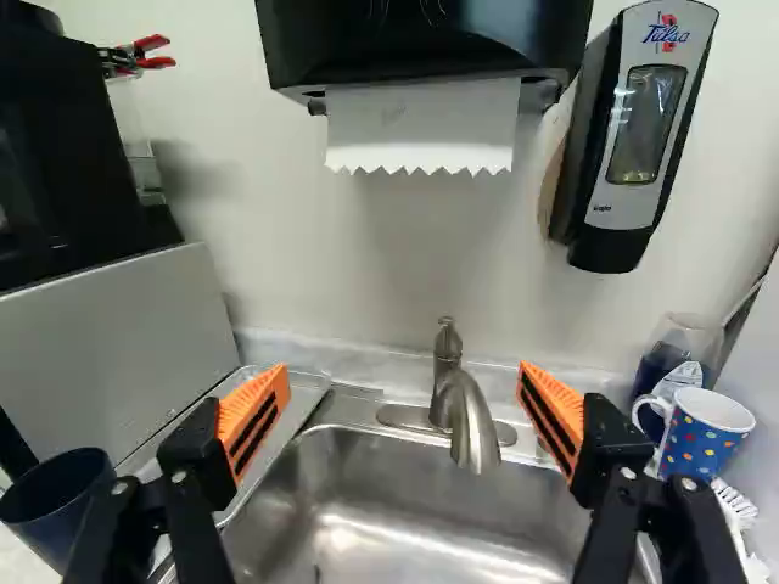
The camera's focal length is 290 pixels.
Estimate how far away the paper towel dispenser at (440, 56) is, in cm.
26.0
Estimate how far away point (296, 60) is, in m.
0.267
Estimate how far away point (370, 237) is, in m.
0.554
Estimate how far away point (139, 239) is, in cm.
46.8
